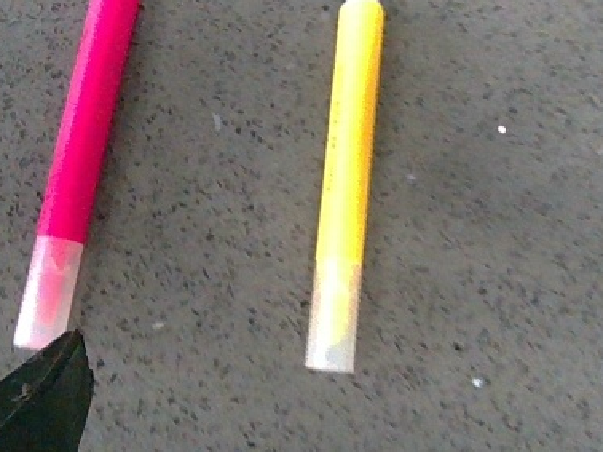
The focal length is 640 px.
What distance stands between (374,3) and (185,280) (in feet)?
0.374

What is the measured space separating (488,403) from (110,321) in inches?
4.85

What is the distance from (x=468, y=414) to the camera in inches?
8.01

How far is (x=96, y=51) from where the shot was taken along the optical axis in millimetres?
210

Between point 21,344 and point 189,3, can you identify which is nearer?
point 21,344

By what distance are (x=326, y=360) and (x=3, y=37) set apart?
15.7cm

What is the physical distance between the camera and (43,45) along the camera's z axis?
0.218 metres

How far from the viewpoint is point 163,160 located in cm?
21.3

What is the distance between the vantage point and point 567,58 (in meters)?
0.227

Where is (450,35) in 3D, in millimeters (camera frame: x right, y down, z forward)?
(53, -68, 227)

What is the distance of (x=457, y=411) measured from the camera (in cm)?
20.3

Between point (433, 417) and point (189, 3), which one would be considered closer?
point (433, 417)

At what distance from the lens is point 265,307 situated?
206 millimetres

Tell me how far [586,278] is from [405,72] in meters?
0.092

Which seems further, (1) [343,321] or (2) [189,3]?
(2) [189,3]

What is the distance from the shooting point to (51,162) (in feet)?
0.687

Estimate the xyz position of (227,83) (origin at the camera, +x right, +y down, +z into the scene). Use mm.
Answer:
(-26, -49, 219)

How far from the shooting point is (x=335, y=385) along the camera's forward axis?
20.3 cm

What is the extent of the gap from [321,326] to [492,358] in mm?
57

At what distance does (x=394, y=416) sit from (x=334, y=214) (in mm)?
66

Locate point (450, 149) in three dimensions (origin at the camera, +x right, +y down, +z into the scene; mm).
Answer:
(51, -26, 219)
